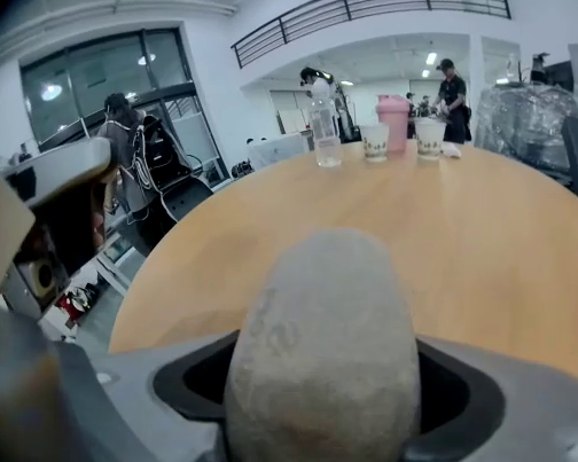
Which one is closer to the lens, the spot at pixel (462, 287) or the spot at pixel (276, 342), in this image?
spot at pixel (276, 342)
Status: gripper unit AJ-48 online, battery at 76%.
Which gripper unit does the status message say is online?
The gripper unit online is AJ-48.
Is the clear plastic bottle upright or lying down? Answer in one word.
Upright
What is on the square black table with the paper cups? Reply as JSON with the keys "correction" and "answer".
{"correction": "The table is round and light wood-coloured, not square and black.", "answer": "A clear bottle and a pink container are on it with the paper cups."}
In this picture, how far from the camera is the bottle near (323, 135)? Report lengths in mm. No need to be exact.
378
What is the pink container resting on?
The pink container is on the round wooden table.
